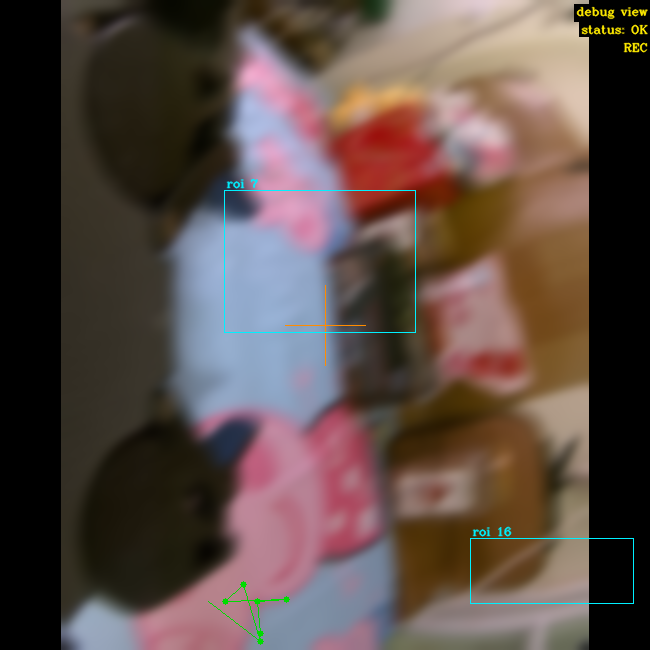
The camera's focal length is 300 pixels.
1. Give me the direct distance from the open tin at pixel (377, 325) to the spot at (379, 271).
6 cm.
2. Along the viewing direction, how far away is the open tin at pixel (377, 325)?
33 cm.
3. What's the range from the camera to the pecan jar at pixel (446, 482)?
31 cm.
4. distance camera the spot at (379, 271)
34 cm.
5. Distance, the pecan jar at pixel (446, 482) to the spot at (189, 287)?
35 cm.
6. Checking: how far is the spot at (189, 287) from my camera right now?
20 cm.
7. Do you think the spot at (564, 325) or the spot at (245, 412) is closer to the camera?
The spot at (245, 412).
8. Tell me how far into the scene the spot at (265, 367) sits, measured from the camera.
24 cm.
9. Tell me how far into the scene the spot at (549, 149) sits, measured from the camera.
42 cm.
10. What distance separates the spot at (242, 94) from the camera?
30 cm.
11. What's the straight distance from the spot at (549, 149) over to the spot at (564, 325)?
37 cm.
